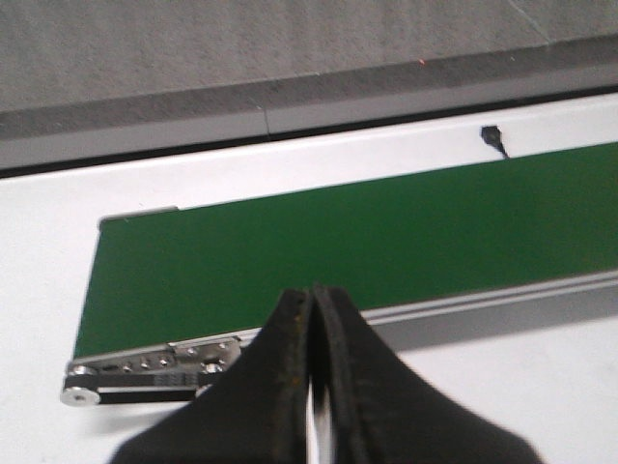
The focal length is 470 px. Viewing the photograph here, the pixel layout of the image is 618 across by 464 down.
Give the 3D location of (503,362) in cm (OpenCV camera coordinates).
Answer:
(16.7, 13.0, 41.0)

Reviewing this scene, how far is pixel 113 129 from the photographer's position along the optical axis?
617mm

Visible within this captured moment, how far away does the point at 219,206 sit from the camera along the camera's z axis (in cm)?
47.2

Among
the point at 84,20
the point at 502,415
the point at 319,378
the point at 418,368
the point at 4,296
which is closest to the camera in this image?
the point at 319,378

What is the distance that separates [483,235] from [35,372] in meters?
0.423

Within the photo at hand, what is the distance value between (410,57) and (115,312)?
460mm

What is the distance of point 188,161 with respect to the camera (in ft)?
2.100

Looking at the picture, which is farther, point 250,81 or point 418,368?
point 250,81

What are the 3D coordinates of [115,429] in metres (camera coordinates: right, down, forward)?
(-0.160, 0.180, 0.394)

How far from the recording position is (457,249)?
1.348ft

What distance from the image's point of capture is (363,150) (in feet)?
2.068

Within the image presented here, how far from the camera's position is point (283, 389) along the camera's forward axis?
0.073 m

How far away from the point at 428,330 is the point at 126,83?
1.573ft

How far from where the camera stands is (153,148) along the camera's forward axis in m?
0.650

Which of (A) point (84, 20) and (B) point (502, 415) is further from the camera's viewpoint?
(A) point (84, 20)

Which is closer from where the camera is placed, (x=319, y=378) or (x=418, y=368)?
(x=319, y=378)

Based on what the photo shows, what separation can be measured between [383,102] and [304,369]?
587 millimetres

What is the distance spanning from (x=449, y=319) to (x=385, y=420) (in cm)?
40.4

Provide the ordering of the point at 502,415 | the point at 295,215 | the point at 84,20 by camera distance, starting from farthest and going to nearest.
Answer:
the point at 84,20
the point at 295,215
the point at 502,415

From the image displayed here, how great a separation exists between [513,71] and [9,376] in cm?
66.2

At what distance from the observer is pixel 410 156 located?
0.614m

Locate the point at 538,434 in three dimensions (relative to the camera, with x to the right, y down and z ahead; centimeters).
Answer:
(17.5, 17.2, 36.6)

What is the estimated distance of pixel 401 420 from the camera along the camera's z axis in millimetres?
64
